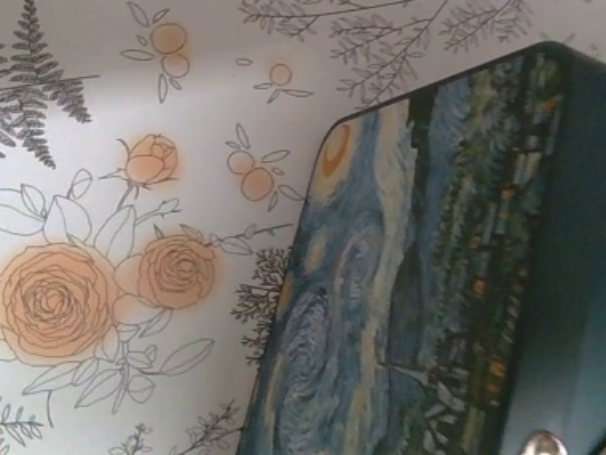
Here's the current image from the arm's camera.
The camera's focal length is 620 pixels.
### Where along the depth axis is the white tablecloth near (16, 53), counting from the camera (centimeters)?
20.3 cm

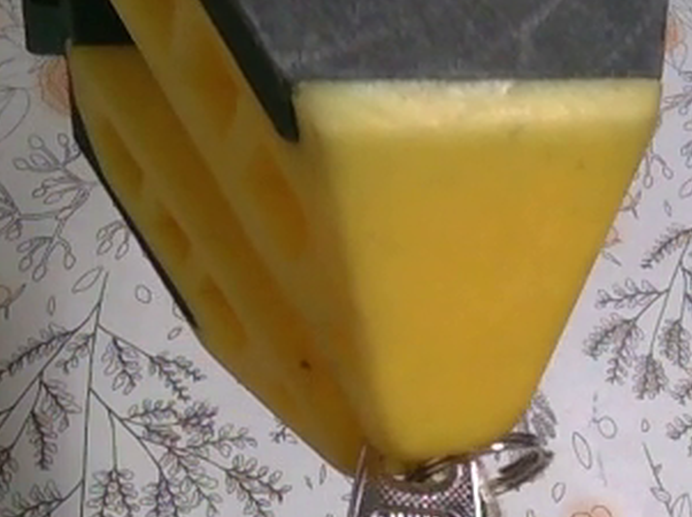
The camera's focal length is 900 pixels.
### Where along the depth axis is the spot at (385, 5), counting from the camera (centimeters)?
7.4 cm

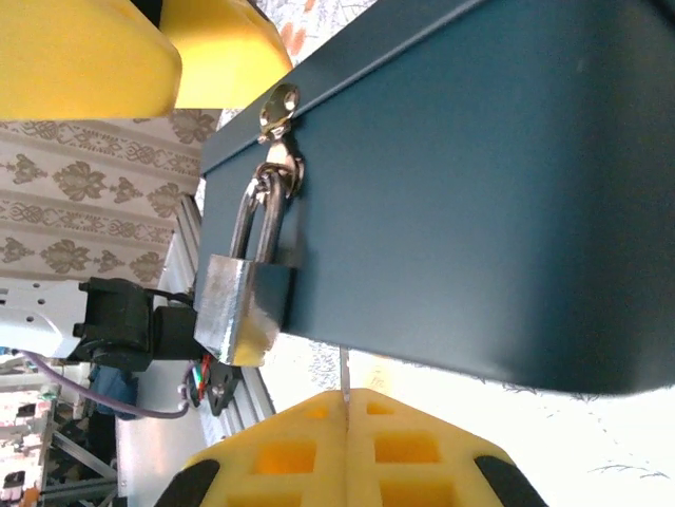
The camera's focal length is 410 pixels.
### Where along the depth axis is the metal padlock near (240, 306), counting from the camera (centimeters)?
10.0 cm

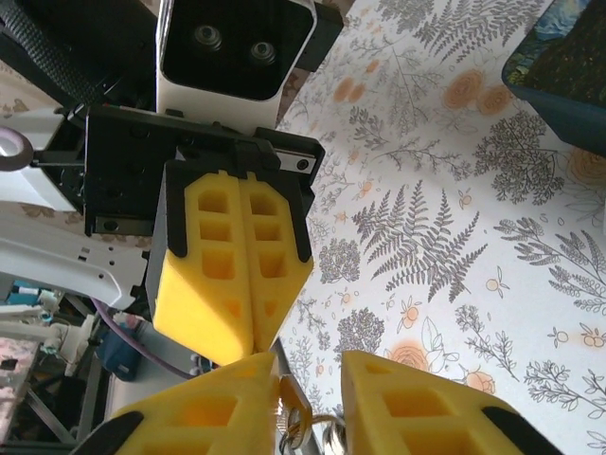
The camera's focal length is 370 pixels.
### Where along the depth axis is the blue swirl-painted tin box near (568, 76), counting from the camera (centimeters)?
18.1 cm

